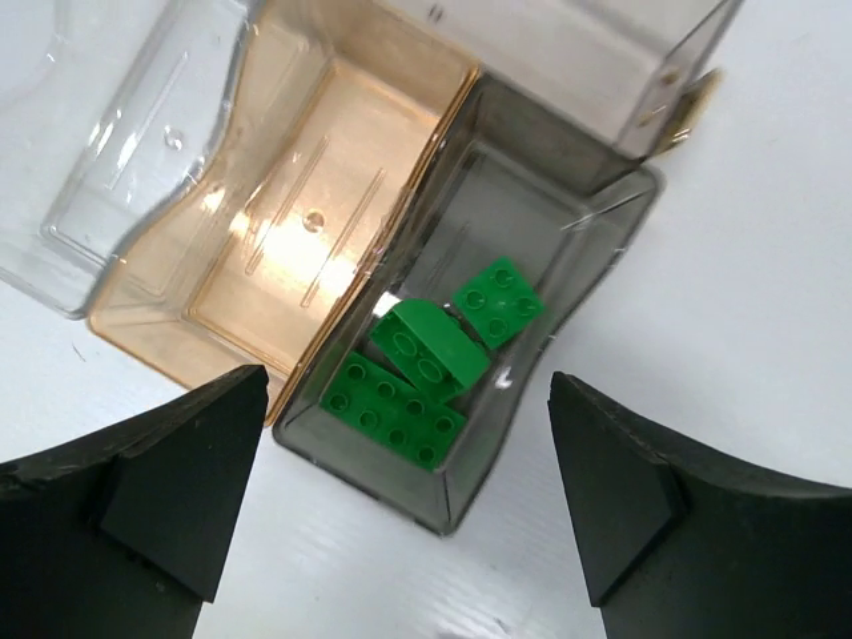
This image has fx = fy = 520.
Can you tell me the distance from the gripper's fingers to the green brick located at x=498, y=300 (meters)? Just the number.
0.099
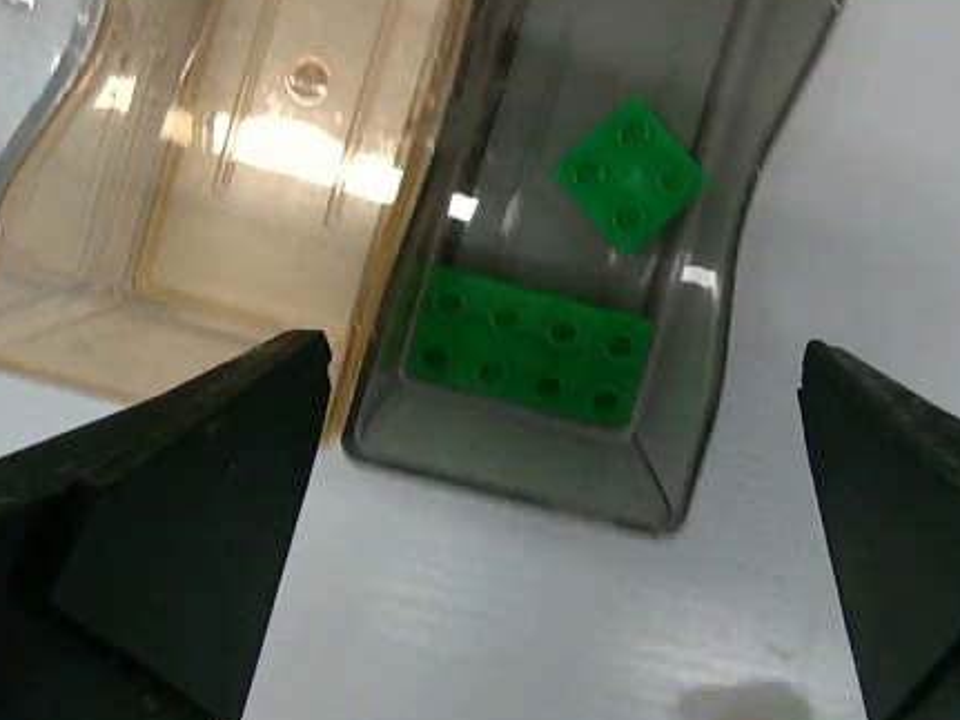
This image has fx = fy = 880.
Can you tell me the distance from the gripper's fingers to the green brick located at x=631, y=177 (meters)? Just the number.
0.096
